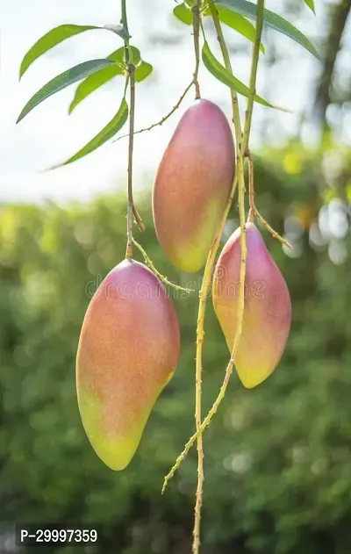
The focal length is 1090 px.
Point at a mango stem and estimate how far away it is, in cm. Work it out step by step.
Position in the image: (254, 207)
Opposite edges: (247, 149), (288, 248)
Size in pixels = √((288 - 247)² + (248 - 149)²) = 107 px
Physical size ≈ 7.6 cm
Distance = focal length × physical size / size in pixels = 1090 × 7.6 / 107 = 77.4 cm
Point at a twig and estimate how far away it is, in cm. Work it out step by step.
Position in the image: (130, 160)
Opposite edges: (125, 0), (130, 256)
Size in pixels = √((130 - 125)² + (256 - 0)²) = 256 px
Physical size ≈ 16.7 cm
Distance = focal length × physical size / size in pixels = 1090 × 16.7 / 256 = 71.1 cm
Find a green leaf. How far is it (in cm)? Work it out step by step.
Position in the image: (59, 39)
Opposite edges: (22, 60), (120, 25)
Size in pixels = √((120 - 22)² + (60 - 25)²) = 104 px
Physical size ≈ 7.5 cm
Distance = focal length × physical size / size in pixels = 1090 × 7.5 / 104 = 78.6 cm
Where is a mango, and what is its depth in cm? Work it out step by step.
Position in the image: (124, 360)
Opposite edges: (108, 465), (139, 263)
Size in pixels = √((139 - 108)² + (465 - 263)²) = 204 px
Physical size ≈ 13.3 cm
Distance = focal length × physical size / size in pixels = 1090 × 13.3 / 204 = 71.1 cm
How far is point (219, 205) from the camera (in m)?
0.718
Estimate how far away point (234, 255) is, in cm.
72.8
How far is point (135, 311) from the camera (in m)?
0.702
